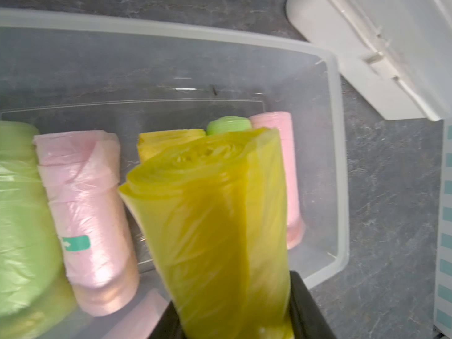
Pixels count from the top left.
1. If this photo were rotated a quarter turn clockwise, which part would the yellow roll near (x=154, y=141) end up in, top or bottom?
top
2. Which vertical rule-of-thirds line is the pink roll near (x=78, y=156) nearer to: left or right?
left
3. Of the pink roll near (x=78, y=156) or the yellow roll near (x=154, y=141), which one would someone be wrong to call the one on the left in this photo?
the yellow roll
